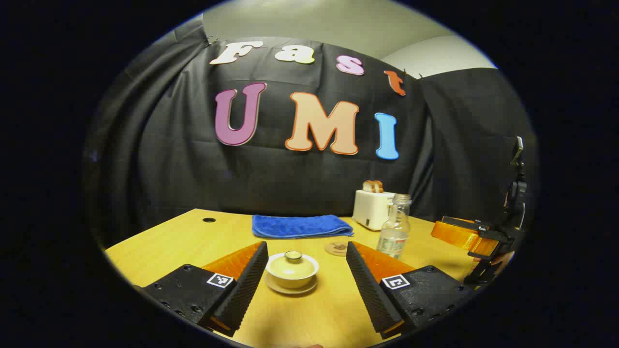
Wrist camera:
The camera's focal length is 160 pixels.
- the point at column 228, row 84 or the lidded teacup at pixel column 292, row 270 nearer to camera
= lidded teacup at pixel column 292, row 270
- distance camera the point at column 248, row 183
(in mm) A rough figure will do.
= 646
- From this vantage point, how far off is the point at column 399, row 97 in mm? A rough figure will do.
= 725
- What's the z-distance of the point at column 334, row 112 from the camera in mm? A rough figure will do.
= 670
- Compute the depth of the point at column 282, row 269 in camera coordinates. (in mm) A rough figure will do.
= 191
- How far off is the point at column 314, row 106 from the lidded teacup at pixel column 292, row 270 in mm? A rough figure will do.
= 703
